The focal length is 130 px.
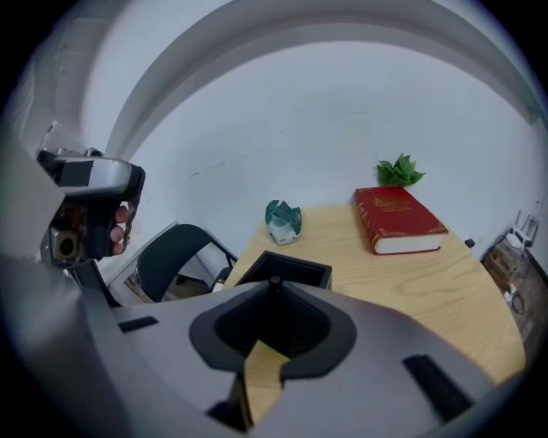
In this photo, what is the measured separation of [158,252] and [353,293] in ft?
2.405

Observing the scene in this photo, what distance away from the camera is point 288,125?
382 millimetres

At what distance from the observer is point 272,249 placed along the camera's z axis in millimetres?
353

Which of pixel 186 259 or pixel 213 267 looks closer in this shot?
pixel 186 259

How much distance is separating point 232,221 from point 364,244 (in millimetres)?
580

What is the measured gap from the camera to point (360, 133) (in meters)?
0.336

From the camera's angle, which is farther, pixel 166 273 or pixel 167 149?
pixel 167 149

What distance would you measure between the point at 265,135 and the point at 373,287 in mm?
530

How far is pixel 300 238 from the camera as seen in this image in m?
0.362

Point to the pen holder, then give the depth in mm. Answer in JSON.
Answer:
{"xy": [287, 266], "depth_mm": 154}

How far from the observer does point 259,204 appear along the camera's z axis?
0.564 m

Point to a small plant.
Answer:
[401,171]

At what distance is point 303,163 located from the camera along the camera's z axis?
43.8 centimetres

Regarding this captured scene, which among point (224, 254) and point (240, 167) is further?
point (224, 254)

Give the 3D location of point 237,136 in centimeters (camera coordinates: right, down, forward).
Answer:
(-14.4, -31.7, 43.6)

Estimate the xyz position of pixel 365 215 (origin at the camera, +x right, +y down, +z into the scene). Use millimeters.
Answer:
(235, -10, 299)

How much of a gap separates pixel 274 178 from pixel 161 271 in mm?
639

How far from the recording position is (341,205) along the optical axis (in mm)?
458

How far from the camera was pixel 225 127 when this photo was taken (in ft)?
1.390
